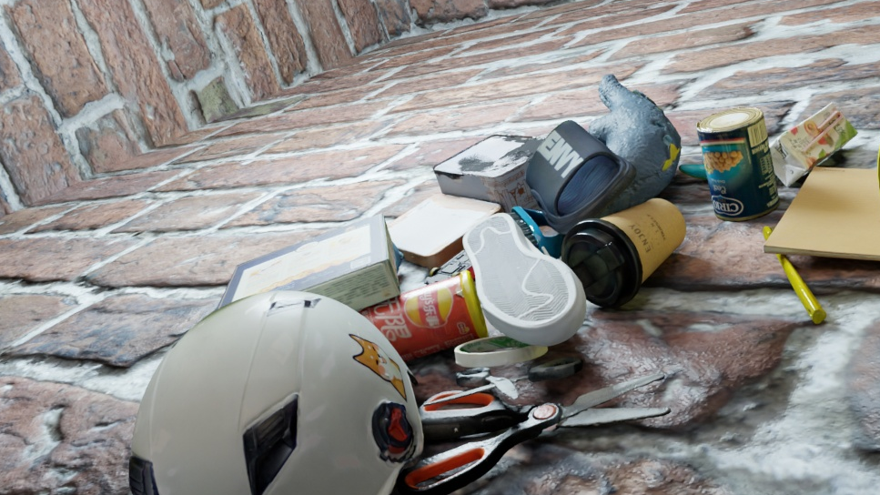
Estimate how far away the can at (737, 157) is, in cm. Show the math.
Opposite edges: (728, 109), (749, 220)
Physical size across the line of sight ≈ 12.7 cm
Size in pixels = √((749 − 728)² + (220 − 109)²) = 113 px
Focal length ≈ 840 px
Distance from the camera = focal length × physical size ÷ size in pixels = 840 × 12.7 ÷ 113 = 94.4 cm
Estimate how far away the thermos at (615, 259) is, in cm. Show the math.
Opposite edges: (579, 279), (681, 212)
Physical size across the line of sight ≈ 12.5 cm
Size in pixels = √((681 − 579)² + (279 − 212)²) = 122 px
Distance from the camera = focal length × physical size ÷ size in pixels = 840 × 12.5 ÷ 122 = 86.1 cm
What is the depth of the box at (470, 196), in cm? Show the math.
Opposite edges: (389, 230), (539, 140)
Physical size across the line of sight ≈ 24.5 cm
Size in pixels = √((539 − 389)² + (230 − 140)²) = 175 px
Distance from the camera = focal length × physical size ÷ size in pixels = 840 × 24.5 ÷ 175 = 117.6 cm
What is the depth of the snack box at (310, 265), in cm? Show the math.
Opposite edges: (220, 306), (393, 243)
Physical size across the line of sight ≈ 19.5 cm
Size in pixels = √((393 − 220)² + (306 − 243)²) = 184 px
Distance from the camera = focal length × physical size ÷ size in pixels = 840 × 19.5 ÷ 184 = 89.0 cm
